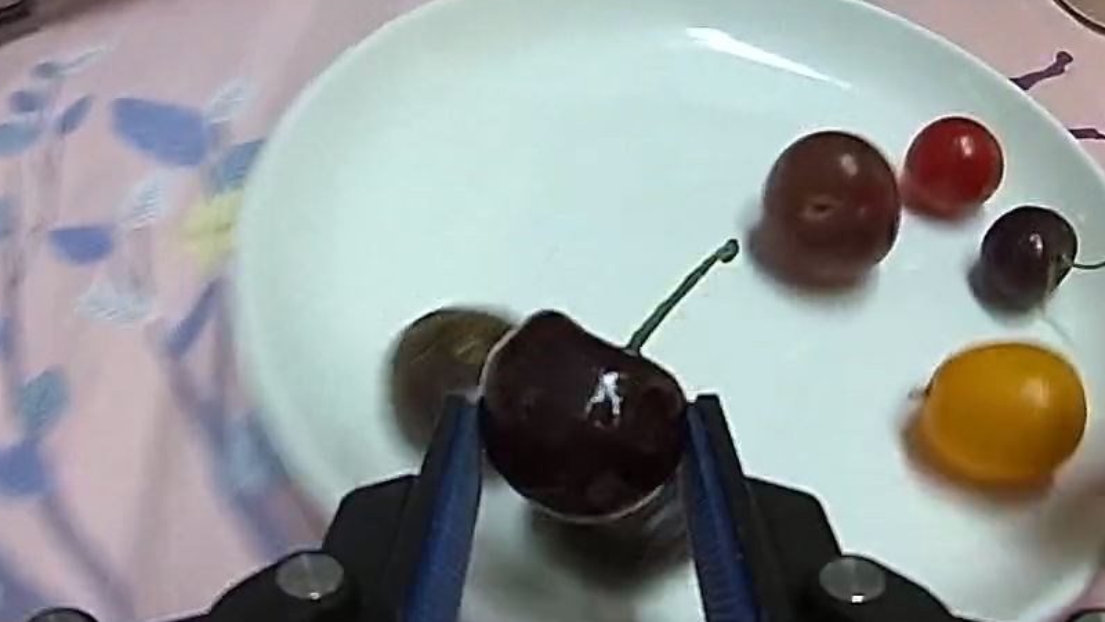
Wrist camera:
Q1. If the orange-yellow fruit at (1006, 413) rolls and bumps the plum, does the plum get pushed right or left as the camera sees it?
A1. Left.

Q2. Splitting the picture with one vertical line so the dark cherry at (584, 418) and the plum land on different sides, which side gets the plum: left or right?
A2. Right.

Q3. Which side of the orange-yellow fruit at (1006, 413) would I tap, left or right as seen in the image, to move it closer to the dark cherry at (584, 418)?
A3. Right.

